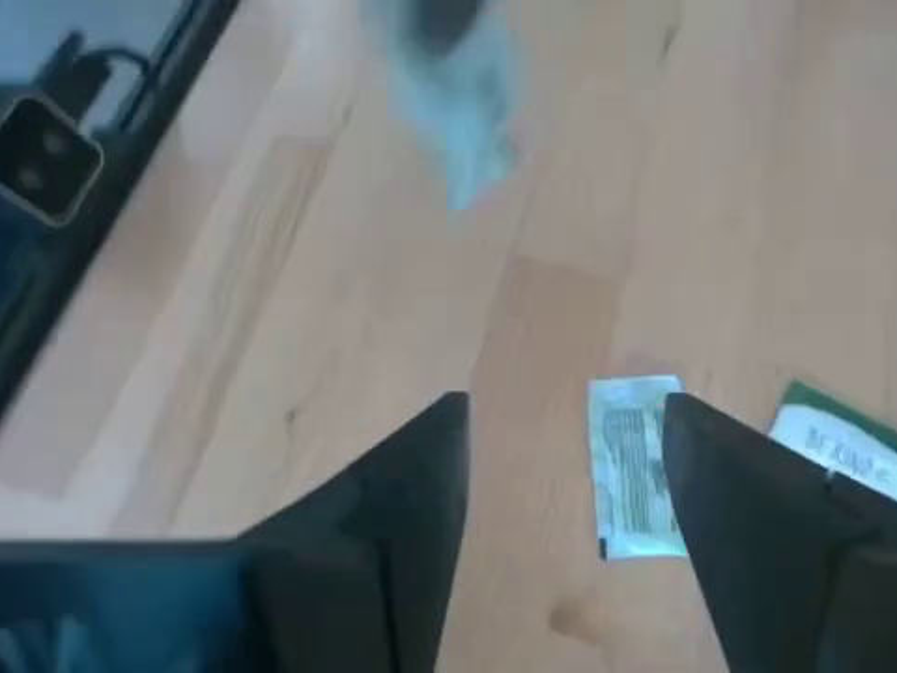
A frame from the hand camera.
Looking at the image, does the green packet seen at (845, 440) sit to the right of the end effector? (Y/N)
Y
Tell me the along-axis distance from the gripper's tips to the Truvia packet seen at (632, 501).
Estimated 7.5 cm.
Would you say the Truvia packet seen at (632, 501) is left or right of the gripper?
Right, that's it.
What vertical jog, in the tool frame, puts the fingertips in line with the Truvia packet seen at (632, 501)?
It's 6.8 cm down.
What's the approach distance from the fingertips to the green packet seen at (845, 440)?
8.0 cm ahead.
